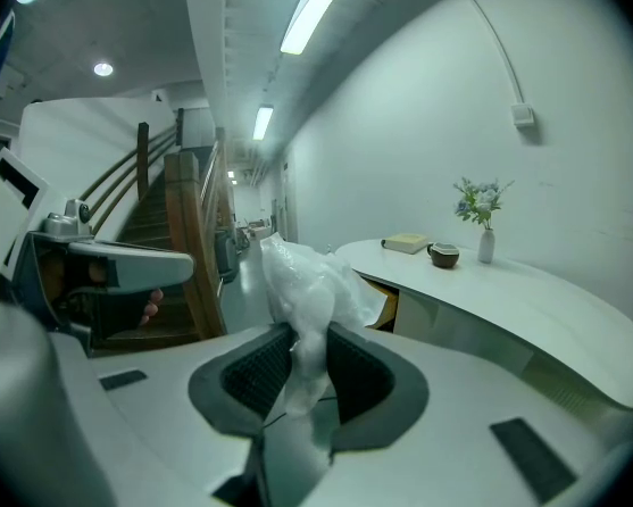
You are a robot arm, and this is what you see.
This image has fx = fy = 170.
1. What is the depth value of the surface at (411, 208) in mm? Tell me briefly.
959 millimeters from the camera.
2. What is the depth value of the surface at (299, 222) in mm? Tell me briefly.
3043 millimeters from the camera.
3. What is the depth value of the surface at (258, 264) in mm? Tell me briefly.
2818 millimeters from the camera.
4. What is the depth value of the surface at (464, 271) in mm? Tell me briefly.
485 millimeters from the camera.
5. What is the depth value of the surface at (197, 248) in mm? Tell me briefly.
795 millimeters from the camera.
6. What is the depth value of the surface at (416, 330) in mm? Tell me briefly.
532 millimeters from the camera.
7. Estimate, in the real 3D scene, the distance from the surface at (464, 271) to the surface at (440, 227). Measure in mm. Tell me briefly.
Estimated: 417 millimeters.
8. At what distance from the camera does the surface at (440, 227) appear in mm? Tell me briefly.
Estimated at 812 millimeters.
